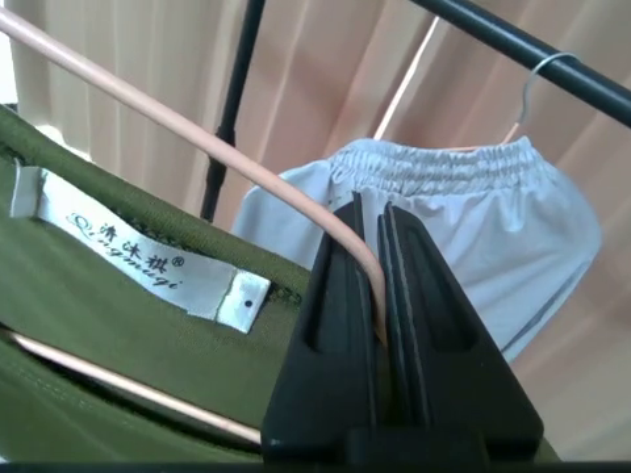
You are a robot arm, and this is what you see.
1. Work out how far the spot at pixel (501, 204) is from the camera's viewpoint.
The spot at pixel (501, 204) sits 38.5 centimeters from the camera.
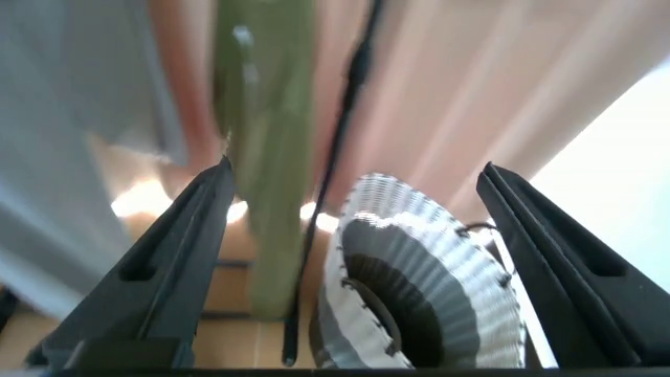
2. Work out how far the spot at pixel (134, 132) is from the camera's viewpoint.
The spot at pixel (134, 132) sits 55.5 centimeters from the camera.
